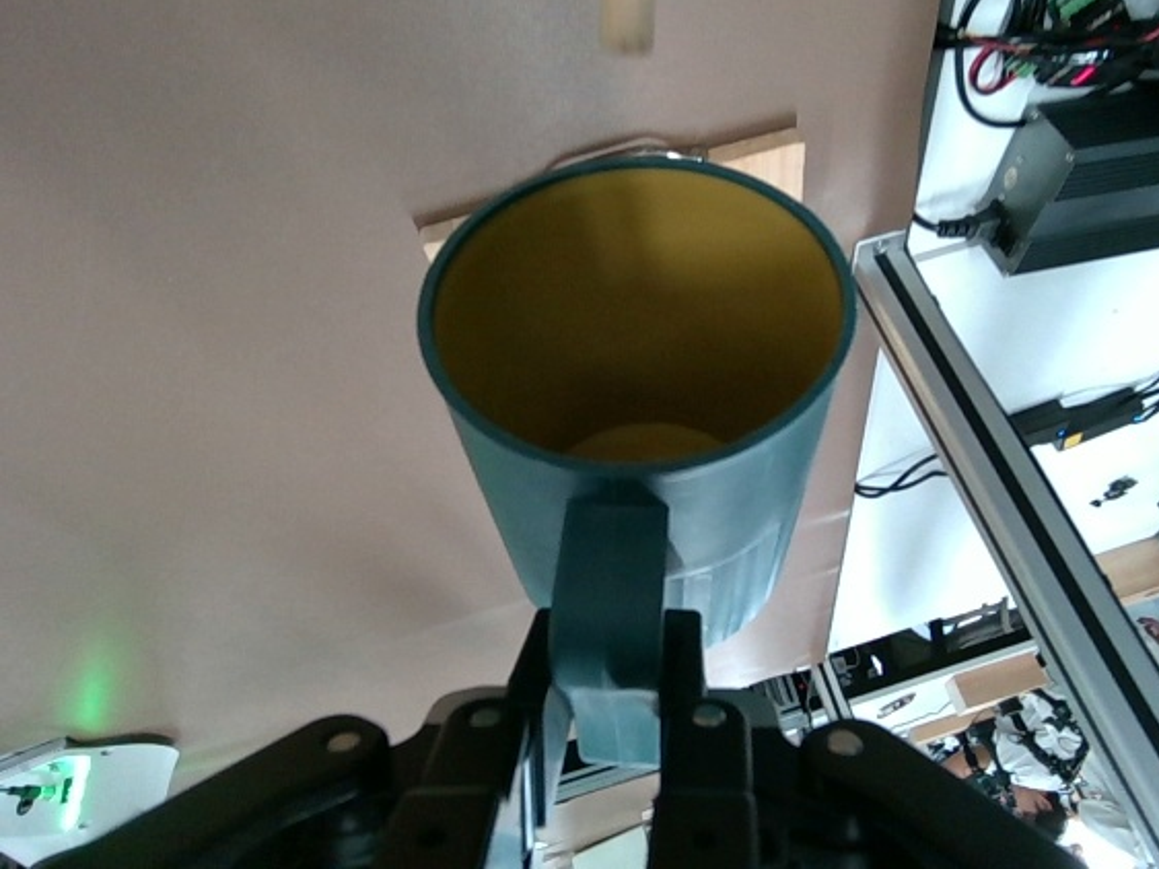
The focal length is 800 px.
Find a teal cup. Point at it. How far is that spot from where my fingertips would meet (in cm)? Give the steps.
Where the fingertips would meet: pixel (615, 685), depth ≈ 16.4 cm
Teal cup: pixel (639, 322), depth ≈ 20.4 cm
Forward = object depth - fingertip depth = 20.4 - 16.4 = 4.0 cm
Right of the fingertips ≈ 0.4 cm
Down from the fingertips ≈ -7.8 cm
Distance = √(forward² + right² + down²) = √(4.0² + 0.4² + (-7.8)²) = 8.8 cm
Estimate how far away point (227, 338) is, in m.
0.506
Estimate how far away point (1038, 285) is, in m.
0.726
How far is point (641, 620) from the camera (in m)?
0.125
